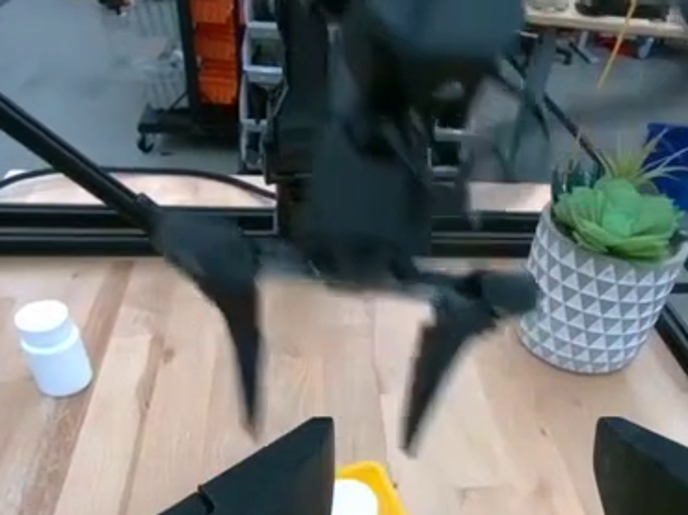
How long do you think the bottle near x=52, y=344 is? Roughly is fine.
about 0.08 metres

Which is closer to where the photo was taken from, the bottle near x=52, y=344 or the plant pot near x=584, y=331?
the bottle

